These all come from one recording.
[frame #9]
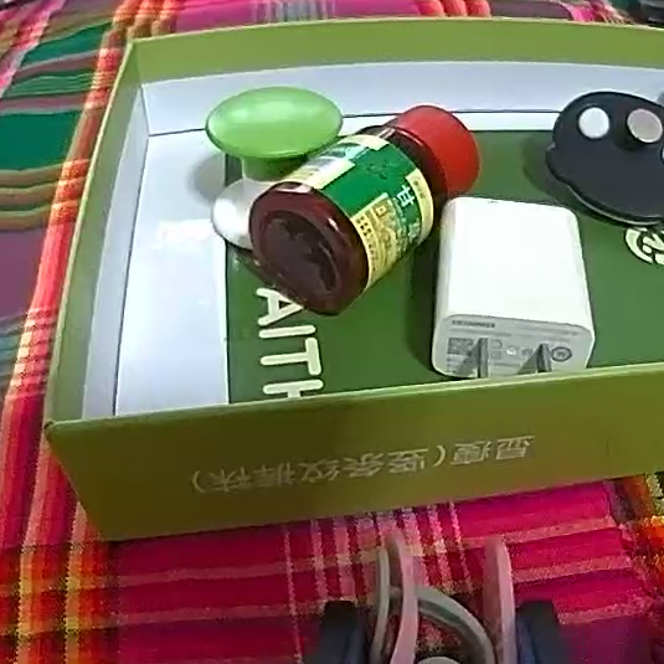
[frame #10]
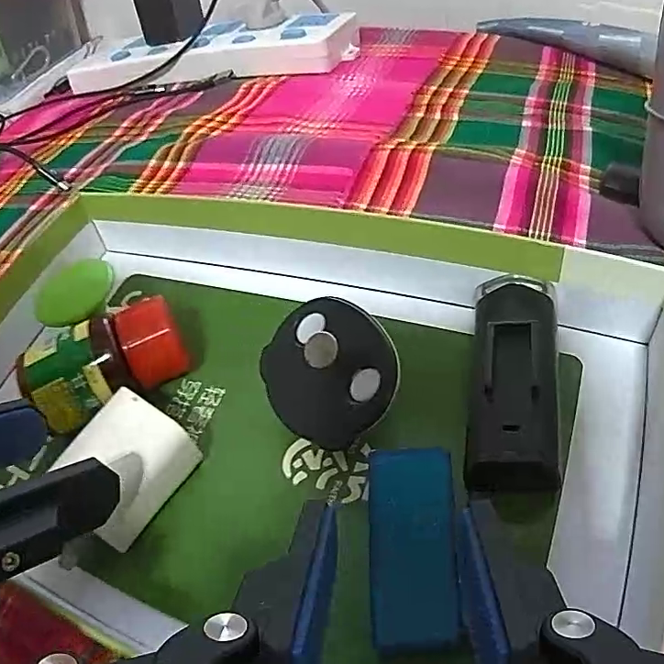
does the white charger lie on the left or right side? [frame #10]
Left.
